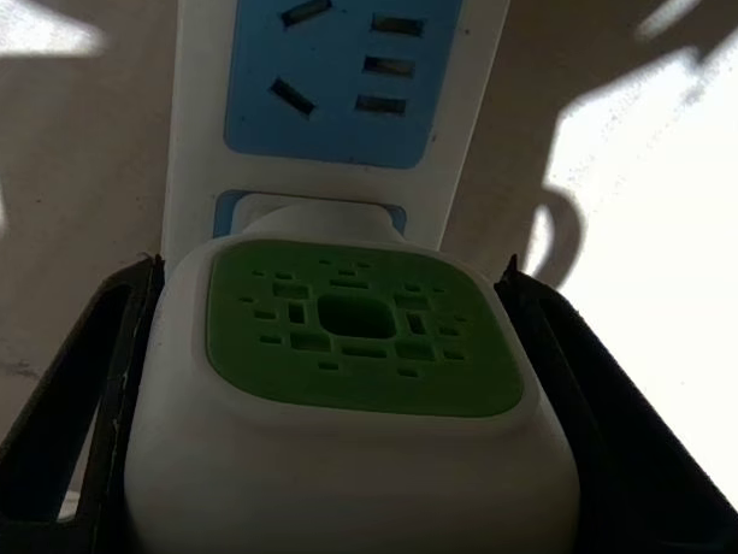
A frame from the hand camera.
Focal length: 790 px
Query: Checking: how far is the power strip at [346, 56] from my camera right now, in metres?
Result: 0.114 m
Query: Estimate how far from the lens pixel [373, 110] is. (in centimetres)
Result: 11.8 cm
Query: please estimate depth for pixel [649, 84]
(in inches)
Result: 7.1 in
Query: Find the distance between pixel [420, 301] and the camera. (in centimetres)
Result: 9.3 cm
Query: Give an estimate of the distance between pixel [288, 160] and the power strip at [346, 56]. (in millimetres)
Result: 17 mm
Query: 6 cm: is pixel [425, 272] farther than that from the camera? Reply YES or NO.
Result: YES
